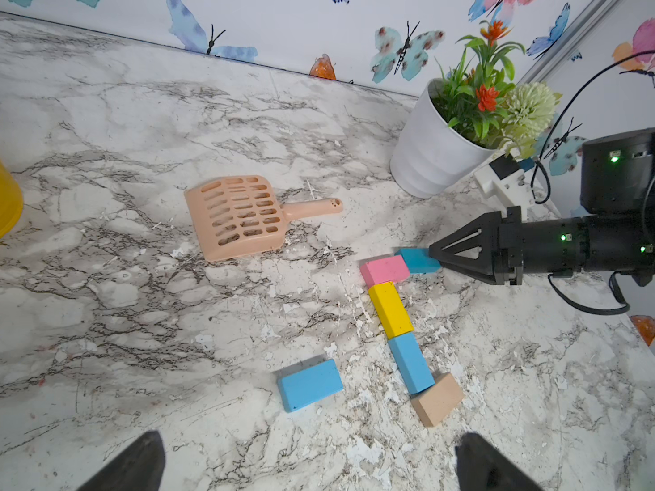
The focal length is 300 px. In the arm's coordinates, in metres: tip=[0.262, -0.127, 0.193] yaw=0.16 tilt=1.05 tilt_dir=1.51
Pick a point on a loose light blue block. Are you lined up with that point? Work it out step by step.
Loose light blue block: at (310, 385)
Spot straight below the gripper: (227, 457)
Offset right in the image ≈ 0.065 m
Offset up in the image ≈ 0.054 m
Image right, in the arm's axes = (cos(yaw), sin(yaw)) = (cos(0.16), sin(0.16)) = (0.987, 0.159)
Image up, in the arm's axes = (-sin(yaw), cos(yaw)) = (-0.159, 0.987)
Move = offset right × image right + offset up × image up = 0.065 × (0.987, 0.159) + 0.054 × (-0.159, 0.987) = (0.056, 0.064) m
Target = tip + move = (0.262, -0.127) + (0.056, 0.064) = (0.318, -0.063) m
Distance to move = √(0.056² + 0.064²) = 0.085 m
Lined up (within 0.02 m)? 0.085 ≥ 0.02, so no
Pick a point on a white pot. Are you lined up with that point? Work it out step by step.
White pot: at (432, 149)
Spot straight below the gripper: (227, 457)
Offset right in the image ≈ 0.216 m
Offset up in the image ≈ 0.338 m
Image right, in the arm's axes = (cos(yaw), sin(yaw)) = (cos(0.16), sin(0.16)) = (0.987, 0.159)
Image up, in the arm's axes = (-sin(yaw), cos(yaw)) = (-0.159, 0.987)
Move = offset right × image right + offset up × image up = 0.216 × (0.987, 0.159) + 0.338 × (-0.159, 0.987) = (0.159, 0.368) m
Target = tip + move = (0.262, -0.127) + (0.159, 0.368) = (0.421, 0.241) m
Distance to move = √(0.159² + 0.368²) = 0.401 m
Lined up (within 0.02 m)? 0.401 ≥ 0.02, so no
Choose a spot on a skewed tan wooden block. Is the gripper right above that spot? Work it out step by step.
Skewed tan wooden block: at (437, 399)
Spot straight below the gripper: (227, 457)
Offset right in the image ≈ 0.210 m
Offset up in the image ≈ 0.050 m
Image right, in the arm's axes = (cos(yaw), sin(yaw)) = (cos(0.16), sin(0.16)) = (0.987, 0.159)
Image up, in the arm's axes = (-sin(yaw), cos(yaw)) = (-0.159, 0.987)
Move = offset right × image right + offset up × image up = 0.210 × (0.987, 0.159) + 0.050 × (-0.159, 0.987) = (0.199, 0.083) m
Target = tip + move = (0.262, -0.127) + (0.199, 0.083) = (0.461, -0.044) m
Distance to move = √(0.199² + 0.083²) = 0.216 m
Lined up (within 0.02 m)? 0.216 ≥ 0.02, so no
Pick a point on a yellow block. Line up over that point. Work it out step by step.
Yellow block: at (389, 309)
Spot straight below the gripper: (227, 457)
Offset right in the image ≈ 0.161 m
Offset up in the image ≈ 0.138 m
Image right, in the arm's axes = (cos(yaw), sin(yaw)) = (cos(0.16), sin(0.16)) = (0.987, 0.159)
Image up, in the arm's axes = (-sin(yaw), cos(yaw)) = (-0.159, 0.987)
Move = offset right × image right + offset up × image up = 0.161 × (0.987, 0.159) + 0.138 × (-0.159, 0.987) = (0.137, 0.162) m
Target = tip + move = (0.262, -0.127) + (0.137, 0.162) = (0.399, 0.035) m
Distance to move = √(0.137² + 0.162²) = 0.212 m
Lined up already (within 0.02 m)? 0.212 ≥ 0.02, so no
